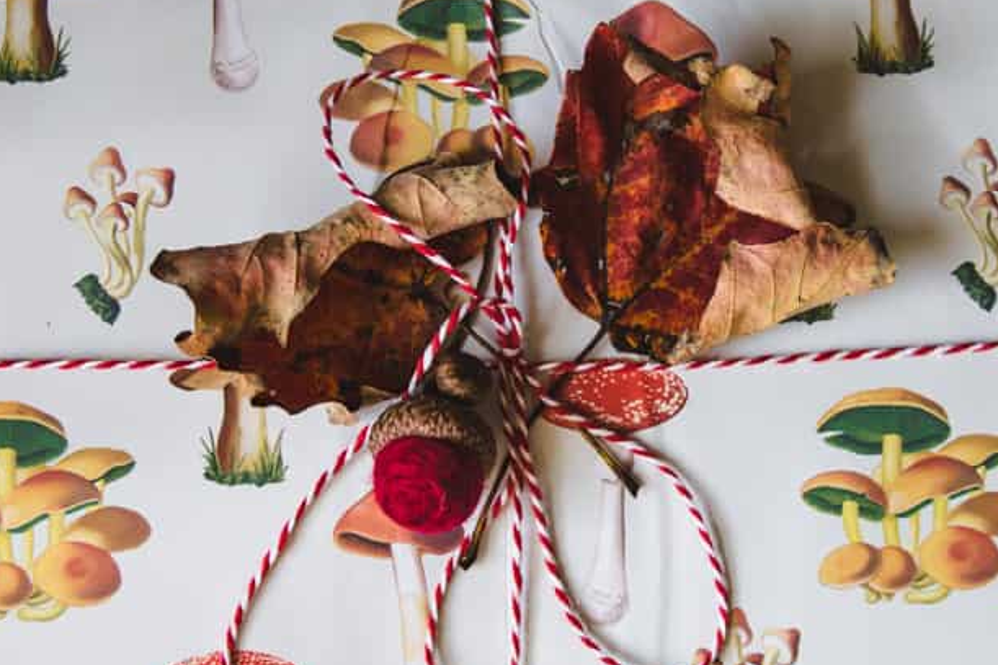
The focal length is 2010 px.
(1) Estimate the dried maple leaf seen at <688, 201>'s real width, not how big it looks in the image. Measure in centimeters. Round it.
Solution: ~6 cm
